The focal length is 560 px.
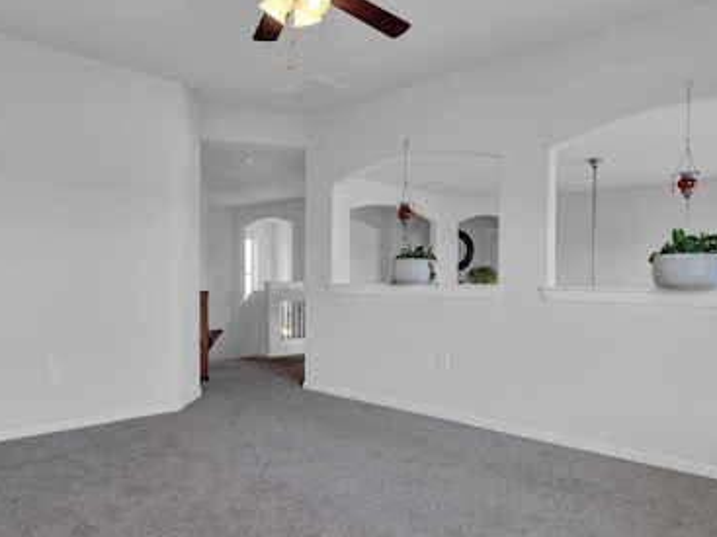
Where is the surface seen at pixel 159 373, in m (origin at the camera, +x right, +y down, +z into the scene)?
(-1.65, 0.88, 4.59)

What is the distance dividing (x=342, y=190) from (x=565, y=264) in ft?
13.5

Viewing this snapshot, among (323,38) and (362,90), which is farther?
(362,90)

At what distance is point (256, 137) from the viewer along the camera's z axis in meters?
5.55

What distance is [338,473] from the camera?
313 cm

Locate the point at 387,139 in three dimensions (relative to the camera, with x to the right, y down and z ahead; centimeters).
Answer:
(26, -112, 498)

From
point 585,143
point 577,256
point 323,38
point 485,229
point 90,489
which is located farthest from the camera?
point 485,229

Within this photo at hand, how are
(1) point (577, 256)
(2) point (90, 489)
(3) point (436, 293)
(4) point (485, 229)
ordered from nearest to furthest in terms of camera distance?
(2) point (90, 489)
(3) point (436, 293)
(1) point (577, 256)
(4) point (485, 229)

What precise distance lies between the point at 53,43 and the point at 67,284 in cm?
169

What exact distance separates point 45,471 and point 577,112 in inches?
156

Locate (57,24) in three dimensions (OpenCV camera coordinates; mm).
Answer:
(-1929, -1557, 3703)

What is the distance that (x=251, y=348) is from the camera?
8.12 meters

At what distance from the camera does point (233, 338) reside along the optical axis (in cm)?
795

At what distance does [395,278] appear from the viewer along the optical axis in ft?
16.4

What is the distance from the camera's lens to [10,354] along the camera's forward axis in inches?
152

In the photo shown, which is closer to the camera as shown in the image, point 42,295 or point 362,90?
point 42,295

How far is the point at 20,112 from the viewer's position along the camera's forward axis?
156 inches

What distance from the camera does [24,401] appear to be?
3.90 m

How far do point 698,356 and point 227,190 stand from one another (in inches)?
278

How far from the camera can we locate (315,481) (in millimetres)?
3003

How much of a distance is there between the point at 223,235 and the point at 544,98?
7717 mm

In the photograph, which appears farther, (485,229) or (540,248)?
(485,229)

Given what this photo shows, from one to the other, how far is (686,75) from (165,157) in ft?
12.4
